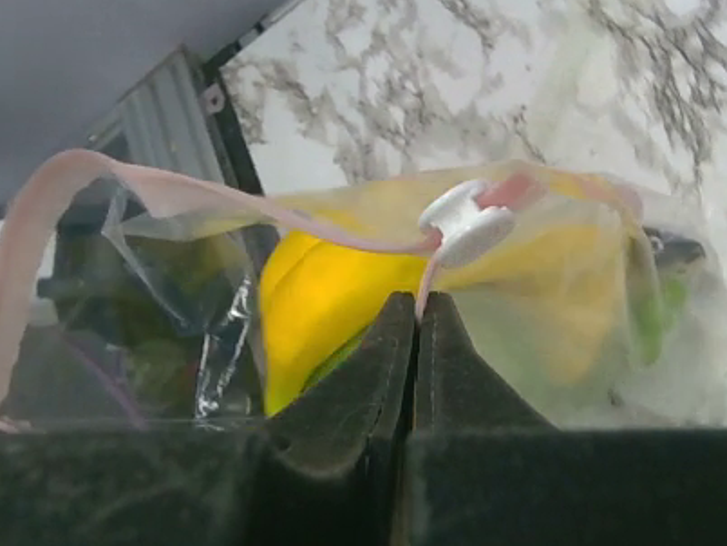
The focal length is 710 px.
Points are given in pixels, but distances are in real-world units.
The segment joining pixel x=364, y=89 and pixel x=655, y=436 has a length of 57.1 centimetres.
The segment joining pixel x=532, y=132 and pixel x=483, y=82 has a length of 6.3 centimetres.
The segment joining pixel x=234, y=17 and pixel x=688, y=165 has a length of 48.4 centimetres.
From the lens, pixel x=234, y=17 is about 71.4 centimetres away.
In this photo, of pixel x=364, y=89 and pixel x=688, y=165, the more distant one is pixel x=364, y=89.
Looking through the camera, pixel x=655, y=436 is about 3.3 centimetres away.
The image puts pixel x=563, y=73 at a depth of 48.1 centimetres.
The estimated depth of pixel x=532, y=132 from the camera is 48.3 centimetres.
